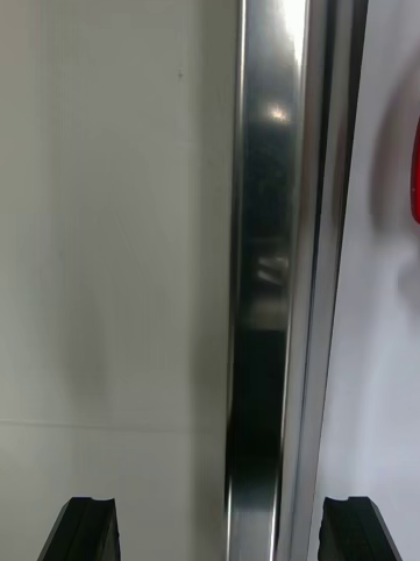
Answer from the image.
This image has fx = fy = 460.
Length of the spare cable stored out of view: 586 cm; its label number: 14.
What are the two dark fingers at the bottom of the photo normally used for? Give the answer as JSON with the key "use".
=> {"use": "gripping and holding objects"}
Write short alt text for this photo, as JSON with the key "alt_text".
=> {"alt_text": "Close view of a shiny metal strip between two pale surfaces, with a bit of something red at the right edge and two dark gripper fingers at the bottom."}
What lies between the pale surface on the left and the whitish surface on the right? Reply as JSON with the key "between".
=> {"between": "a shiny metal strip"}
Report the point-to-point distance between the point at 271,267 and the point at 80,207. A rough figure will do.
=> 54 millimetres
Which is nearer in depth, the point at 80,207 or the surface at 40,483?
=> The point at 80,207
Find the depth of the surface at 414,121. A rough figure will do.
=> 97 millimetres
Seen from the camera, which is farther off, the point at 271,267 or the surface at 219,482?
=> The surface at 219,482
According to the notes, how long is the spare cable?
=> 586 cm
